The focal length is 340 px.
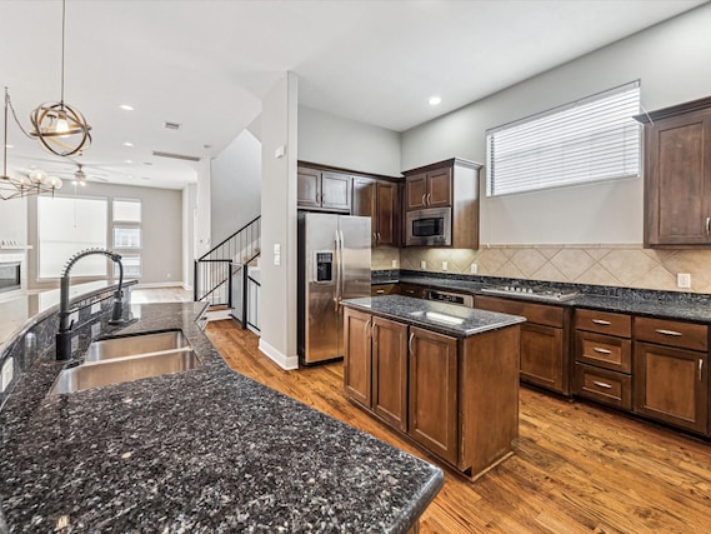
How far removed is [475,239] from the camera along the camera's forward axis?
4.45 m

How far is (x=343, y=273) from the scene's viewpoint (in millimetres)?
4056

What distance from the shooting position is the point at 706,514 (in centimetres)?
179

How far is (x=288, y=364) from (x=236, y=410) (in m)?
3.02

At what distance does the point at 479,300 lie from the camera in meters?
3.59

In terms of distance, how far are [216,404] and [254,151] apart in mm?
7745

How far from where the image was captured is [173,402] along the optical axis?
35.9 inches

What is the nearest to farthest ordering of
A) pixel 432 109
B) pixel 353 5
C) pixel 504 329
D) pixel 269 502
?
1. pixel 269 502
2. pixel 504 329
3. pixel 353 5
4. pixel 432 109

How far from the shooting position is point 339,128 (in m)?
4.82

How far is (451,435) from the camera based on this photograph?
2.00 metres

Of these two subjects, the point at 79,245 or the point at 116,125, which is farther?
the point at 79,245

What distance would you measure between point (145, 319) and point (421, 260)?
13.2 ft

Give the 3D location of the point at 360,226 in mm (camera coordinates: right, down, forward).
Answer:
(56, -495, 4232)

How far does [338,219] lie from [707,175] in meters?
3.10

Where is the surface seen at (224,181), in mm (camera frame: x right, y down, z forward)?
(-2893, -1867, 7391)

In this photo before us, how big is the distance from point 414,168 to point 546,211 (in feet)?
6.82

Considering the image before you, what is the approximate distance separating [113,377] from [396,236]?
13.5 ft

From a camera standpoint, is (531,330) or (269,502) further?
(531,330)

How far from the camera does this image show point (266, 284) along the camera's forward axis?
4170 mm

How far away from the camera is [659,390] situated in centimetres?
257

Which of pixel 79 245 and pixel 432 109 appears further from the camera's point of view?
pixel 79 245

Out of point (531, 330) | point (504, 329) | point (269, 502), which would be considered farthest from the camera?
point (531, 330)

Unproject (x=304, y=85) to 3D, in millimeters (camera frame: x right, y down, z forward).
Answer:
(-609, -2137, 4003)
